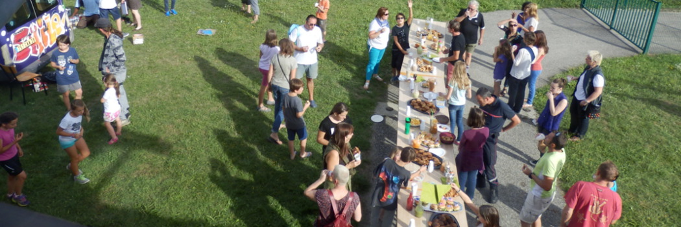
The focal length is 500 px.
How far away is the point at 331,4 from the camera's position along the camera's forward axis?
55.6 ft

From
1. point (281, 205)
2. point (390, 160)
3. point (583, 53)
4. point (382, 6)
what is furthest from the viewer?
point (382, 6)

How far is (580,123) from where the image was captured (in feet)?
31.3

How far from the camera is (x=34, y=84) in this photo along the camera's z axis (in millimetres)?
10594

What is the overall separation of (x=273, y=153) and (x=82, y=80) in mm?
5275

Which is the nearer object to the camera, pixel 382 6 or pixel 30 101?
pixel 30 101

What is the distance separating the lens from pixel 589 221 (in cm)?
583

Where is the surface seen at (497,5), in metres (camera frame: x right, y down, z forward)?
(5.57, -3.84, 17.78)

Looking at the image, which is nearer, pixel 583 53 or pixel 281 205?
pixel 281 205

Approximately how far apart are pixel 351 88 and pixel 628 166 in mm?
5780

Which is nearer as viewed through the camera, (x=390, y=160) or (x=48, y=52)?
(x=390, y=160)

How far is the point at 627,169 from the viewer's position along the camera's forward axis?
891 centimetres

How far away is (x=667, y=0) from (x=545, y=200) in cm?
1576

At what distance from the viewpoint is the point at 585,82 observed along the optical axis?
903 centimetres

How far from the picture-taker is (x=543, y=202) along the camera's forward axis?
6.70 m

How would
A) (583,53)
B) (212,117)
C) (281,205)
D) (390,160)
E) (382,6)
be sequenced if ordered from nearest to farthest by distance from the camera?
(390,160)
(281,205)
(212,117)
(583,53)
(382,6)

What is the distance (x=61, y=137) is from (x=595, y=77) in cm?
886

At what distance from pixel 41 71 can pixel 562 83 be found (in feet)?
36.5

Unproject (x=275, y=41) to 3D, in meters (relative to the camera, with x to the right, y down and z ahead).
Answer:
(-1.25, -1.39, 9.59)

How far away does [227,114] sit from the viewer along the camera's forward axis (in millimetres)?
10164

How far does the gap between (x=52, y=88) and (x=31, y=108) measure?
3.00 ft

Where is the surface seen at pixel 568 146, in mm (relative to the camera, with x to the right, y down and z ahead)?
(4347, 625, 9531)

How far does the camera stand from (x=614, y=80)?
1245 cm
